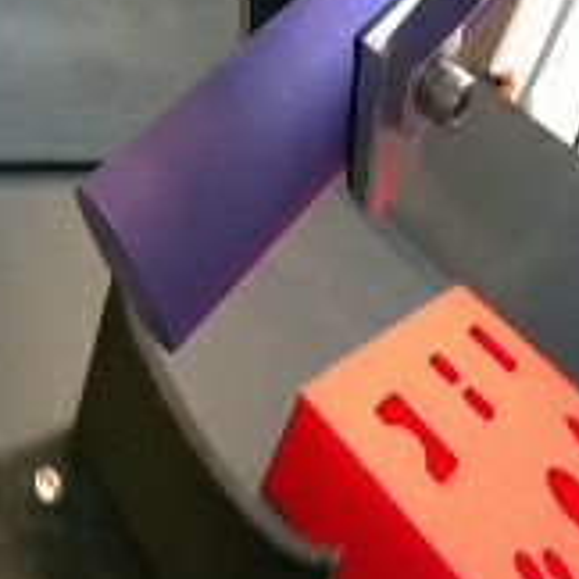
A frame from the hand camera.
[request] What distance separates the surface at x=269, y=491 from the camera? [inches] Format: JSON
[reply] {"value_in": 11.2}
[request] I need to know: is the surface at x=520, y=23 nearer the camera than the surface at x=184, y=26 is? Format: JSON
[reply] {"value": false}
[request] Please identify which of the surface at x=284, y=377 and the surface at x=298, y=148 is nearest the camera. Format: JSON
[reply] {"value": "surface at x=298, y=148"}
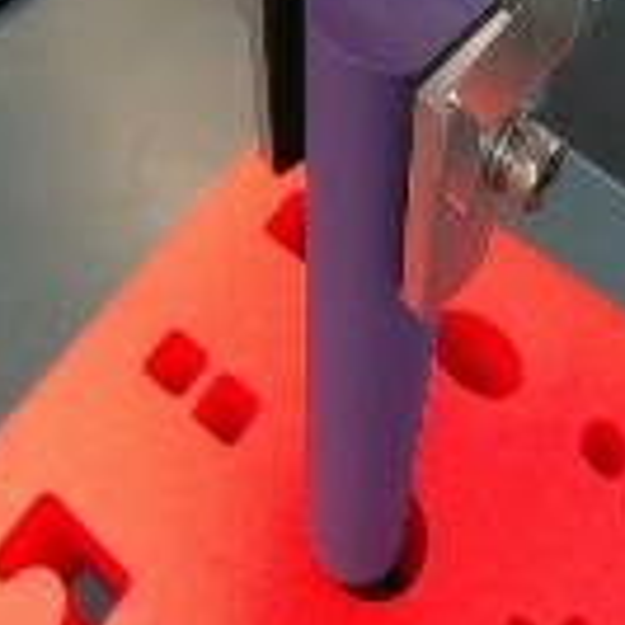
[request] What distance separates the surface at x=580, y=68 from the camera? [inches] Format: JSON
[reply] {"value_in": 15.0}
[request] I need to know: is the surface at x=162, y=589 nearer the camera than the surface at x=25, y=148 is? Format: JSON
[reply] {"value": true}
[request] Please identify which of the surface at x=72, y=298 and the surface at x=246, y=303 is nearest the camera. Format: JSON
[reply] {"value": "surface at x=246, y=303"}
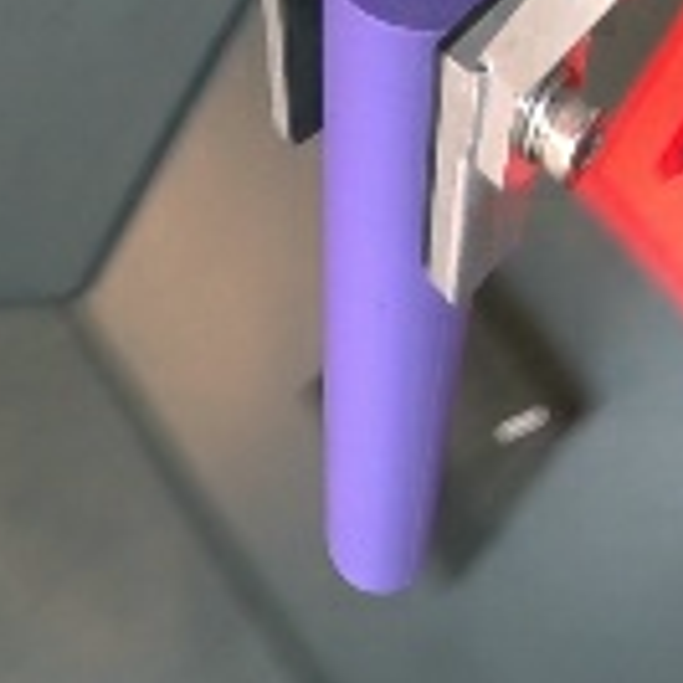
[request] What distance separates the surface at x=100, y=115 from the camera? [inches] Format: JSON
[reply] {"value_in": 20.6}
[request] I need to know: is the surface at x=649, y=629 nearer the camera than the surface at x=403, y=187 is? Format: JSON
[reply] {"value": false}
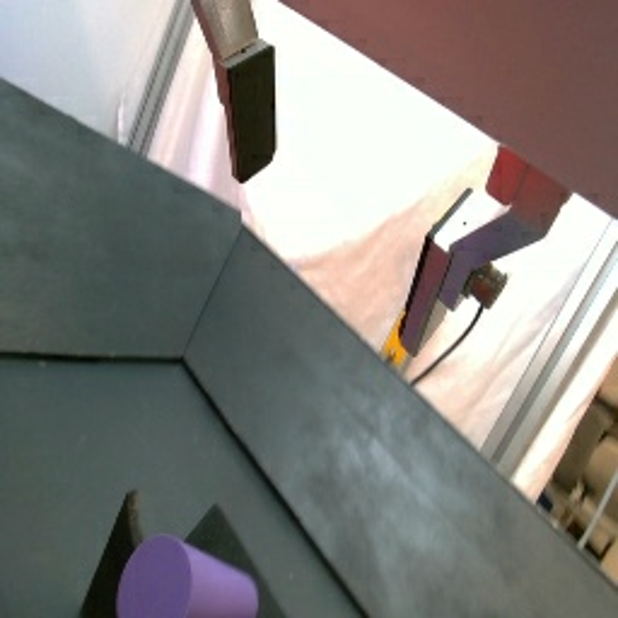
[request] What distance separates the surface at x=512, y=341 from the camera? [inches] Format: JSON
[reply] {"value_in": 21.1}
[request] I need to know: is the surface at x=365, y=426 nearer the camera than the surface at x=310, y=232 is? Format: JSON
[reply] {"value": true}
